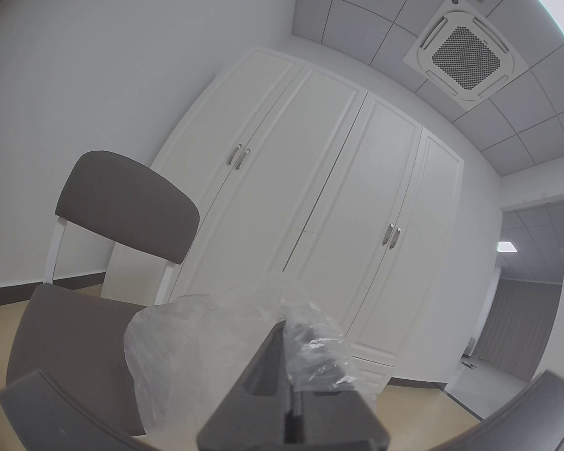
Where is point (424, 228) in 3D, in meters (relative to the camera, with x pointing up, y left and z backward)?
(-0.011, -0.737, -0.800)

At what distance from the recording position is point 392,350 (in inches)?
28.97

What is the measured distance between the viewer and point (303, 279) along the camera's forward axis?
0.751 metres

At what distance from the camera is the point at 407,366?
1.244 m

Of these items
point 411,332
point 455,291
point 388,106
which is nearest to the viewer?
point 411,332

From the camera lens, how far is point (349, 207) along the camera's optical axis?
0.792 m

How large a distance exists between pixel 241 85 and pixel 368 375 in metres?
1.645

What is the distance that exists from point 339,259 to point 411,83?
217.9 cm

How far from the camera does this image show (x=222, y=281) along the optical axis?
743 millimetres

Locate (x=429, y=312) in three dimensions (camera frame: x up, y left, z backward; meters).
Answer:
(-0.799, -1.338, -1.280)

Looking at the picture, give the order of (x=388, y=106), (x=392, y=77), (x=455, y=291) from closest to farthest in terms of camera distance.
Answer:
(x=388, y=106)
(x=455, y=291)
(x=392, y=77)

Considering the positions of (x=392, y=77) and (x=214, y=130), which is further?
(x=392, y=77)

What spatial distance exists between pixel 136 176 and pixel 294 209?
1.896 ft

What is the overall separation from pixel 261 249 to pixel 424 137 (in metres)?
1.128

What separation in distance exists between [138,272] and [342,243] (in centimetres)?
95.7

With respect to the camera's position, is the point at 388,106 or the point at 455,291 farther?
the point at 455,291

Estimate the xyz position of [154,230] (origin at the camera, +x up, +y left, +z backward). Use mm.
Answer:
(-12, 349, -448)

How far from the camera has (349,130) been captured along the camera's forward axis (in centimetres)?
82.8

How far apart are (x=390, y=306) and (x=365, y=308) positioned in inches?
5.64

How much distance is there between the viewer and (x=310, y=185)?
79.4cm

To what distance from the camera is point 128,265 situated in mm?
725

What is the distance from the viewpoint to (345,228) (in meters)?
0.784

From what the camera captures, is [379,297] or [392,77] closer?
[379,297]
